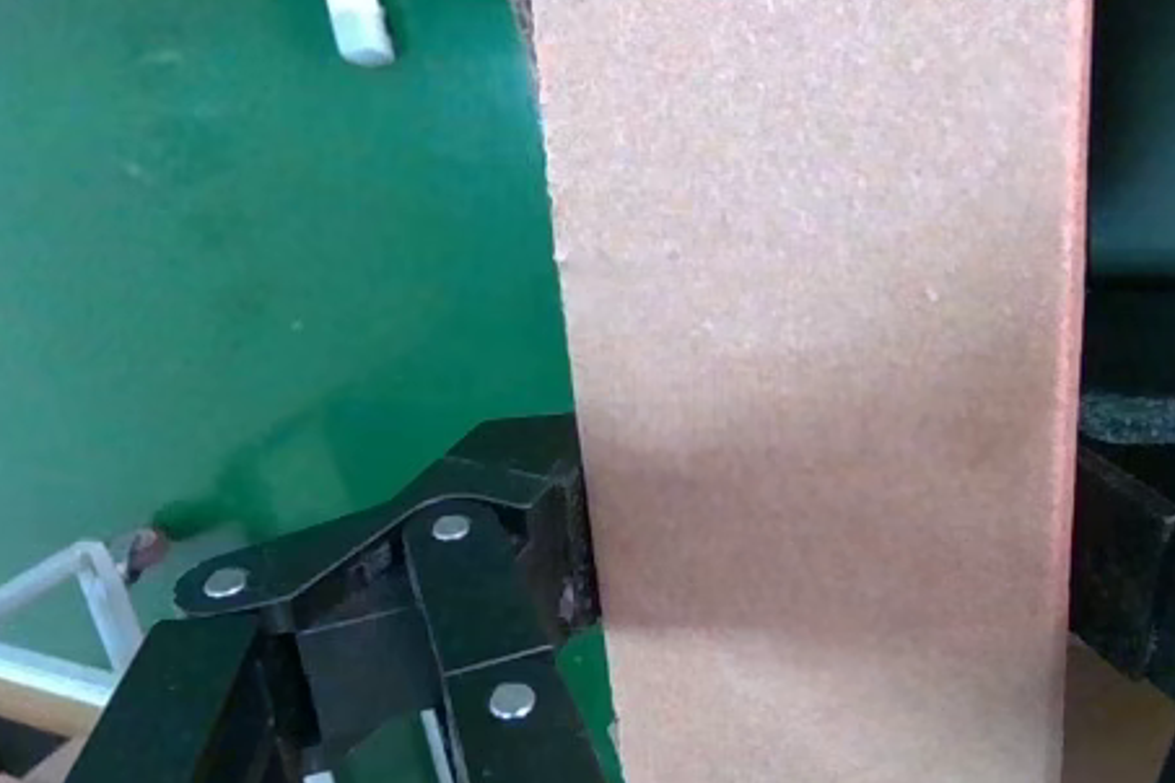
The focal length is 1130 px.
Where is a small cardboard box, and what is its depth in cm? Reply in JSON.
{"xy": [813, 229], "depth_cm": 12.4}
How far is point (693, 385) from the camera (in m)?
0.133
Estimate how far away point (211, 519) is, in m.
1.886
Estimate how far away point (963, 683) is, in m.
0.138
